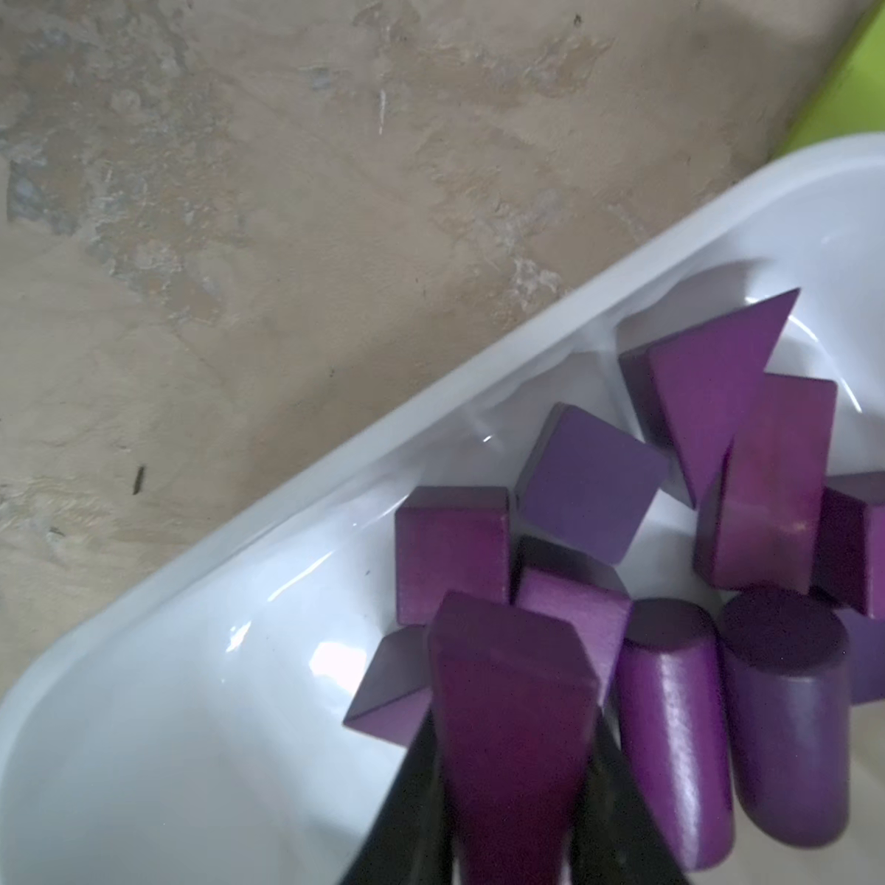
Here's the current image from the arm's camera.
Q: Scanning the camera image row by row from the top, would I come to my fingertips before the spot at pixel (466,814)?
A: yes
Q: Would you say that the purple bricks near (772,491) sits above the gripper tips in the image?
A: yes
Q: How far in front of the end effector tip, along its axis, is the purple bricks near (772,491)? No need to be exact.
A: 54mm
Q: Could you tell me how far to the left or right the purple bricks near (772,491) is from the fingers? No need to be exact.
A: 73mm to the right
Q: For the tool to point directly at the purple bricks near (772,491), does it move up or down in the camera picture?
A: up
